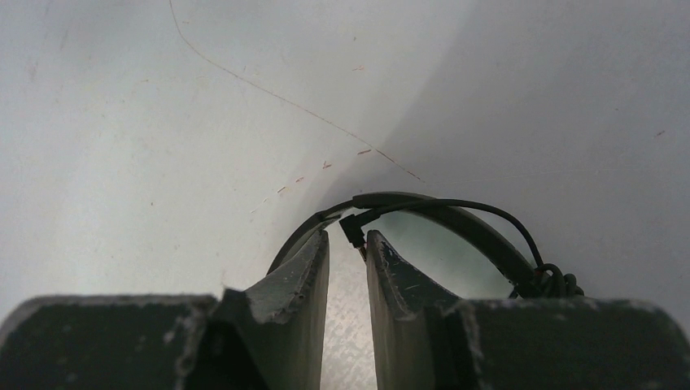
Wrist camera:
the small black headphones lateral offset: 8 centimeters right
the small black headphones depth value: 14 centimeters
